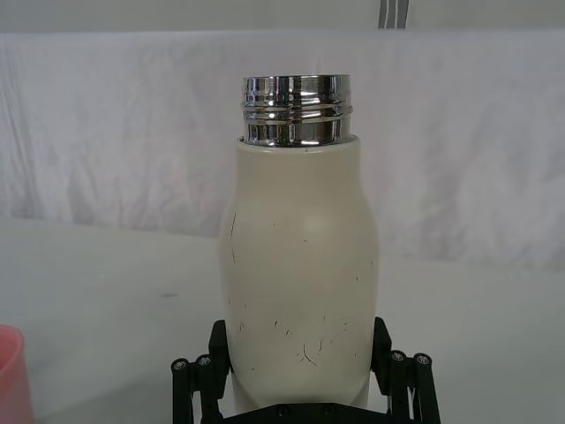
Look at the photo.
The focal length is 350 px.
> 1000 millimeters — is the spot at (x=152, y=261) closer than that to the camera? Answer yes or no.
Yes
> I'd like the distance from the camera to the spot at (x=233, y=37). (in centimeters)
I'd say 50.6 centimeters.
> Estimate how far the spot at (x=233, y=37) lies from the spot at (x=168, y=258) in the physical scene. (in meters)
Around 0.334 meters, point to point.
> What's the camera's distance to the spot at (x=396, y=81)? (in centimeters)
I'd estimate 48.3 centimeters.
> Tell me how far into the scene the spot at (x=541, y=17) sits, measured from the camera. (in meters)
The depth is 0.608 meters.
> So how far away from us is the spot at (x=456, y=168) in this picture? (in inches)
Close to 19.8 inches.
